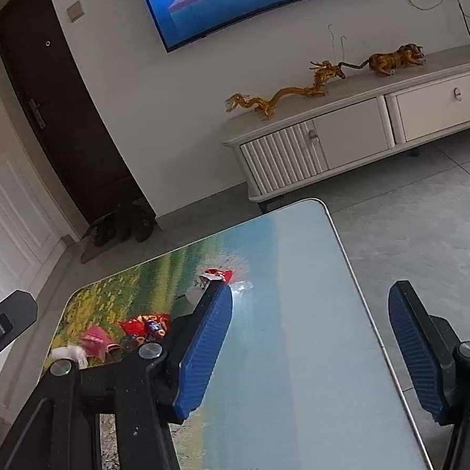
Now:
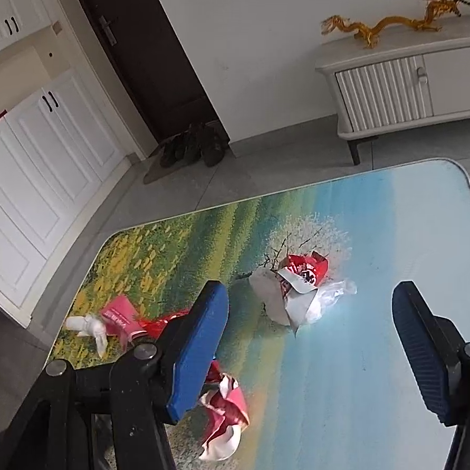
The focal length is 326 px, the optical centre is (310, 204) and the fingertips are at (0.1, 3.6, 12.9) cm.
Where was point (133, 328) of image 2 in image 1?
[109, 345]
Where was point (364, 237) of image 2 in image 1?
[258, 258]
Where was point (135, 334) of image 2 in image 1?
[111, 347]
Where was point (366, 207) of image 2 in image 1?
[259, 240]
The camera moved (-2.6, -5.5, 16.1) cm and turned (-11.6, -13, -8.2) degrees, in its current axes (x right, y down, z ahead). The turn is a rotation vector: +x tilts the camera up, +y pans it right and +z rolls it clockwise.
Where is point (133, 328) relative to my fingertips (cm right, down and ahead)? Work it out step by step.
Match in image 1: (109, 345)
Lens distortion: too large to triangulate
Depth by eye ≈ 29.0 cm
Right of the camera ≈ -18.8 cm
Down from the camera ≈ 13.1 cm
Offset = (right, down, depth) - fingertips = (-18.8, 13.1, 29.0) - (0.1, 3.6, 12.9) = (-18.9, 9.5, 16.1) cm
Between the fingers? no
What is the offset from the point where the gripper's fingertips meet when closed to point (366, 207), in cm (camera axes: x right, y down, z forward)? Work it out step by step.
Match in image 1: (259, 240)
Lens distortion: small
Without the rotation = (259, 240) rotated by (11.6, 13, 8.2) degrees = (334, 171)
Parallax in y = 171 - 207 = -36 px
Pixels from centre = 171 - 204 = -33 px
Depth = (focal length · move down - pixels from centre · move ahead) / parallax = (326 · (-5.5) - (-33) · 16.1) / (-36) = (-1793 - (-531.3)) / (-36) = -1261.7 / (-36) = 35.0 cm
Right of the camera ≈ 6.1 cm
Down from the camera ≈ 0.2 cm
Offset = (right, down, depth) - fingertips = (6.1, 0.2, 35.0) - (0.1, 3.6, 12.9) = (6.0, -3.4, 22.1) cm
Between the fingers? no
